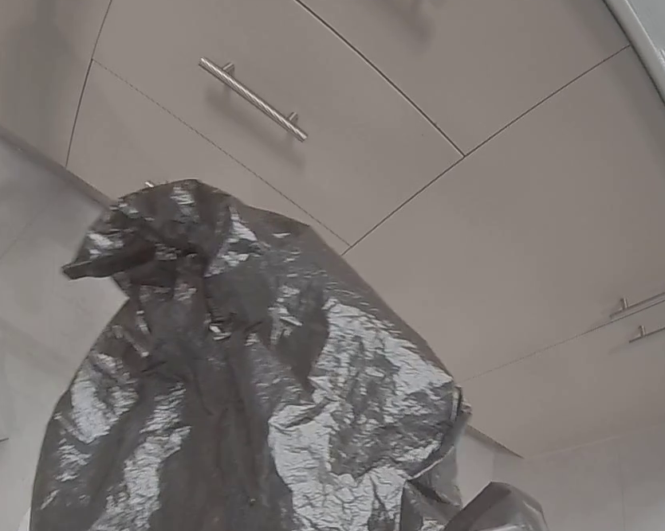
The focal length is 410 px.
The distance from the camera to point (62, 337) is 25.3 inches.
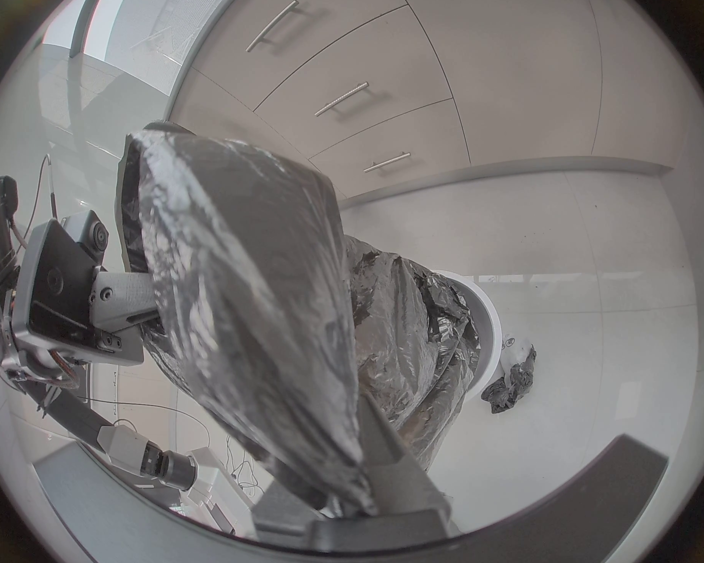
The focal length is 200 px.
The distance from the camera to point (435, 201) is 25.3 inches.
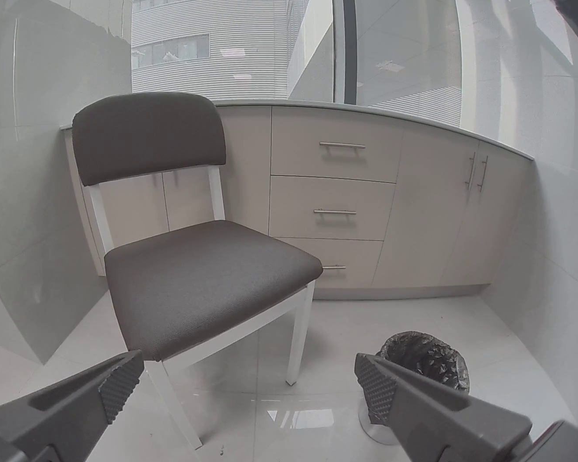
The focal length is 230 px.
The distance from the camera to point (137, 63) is 35.7 inches.
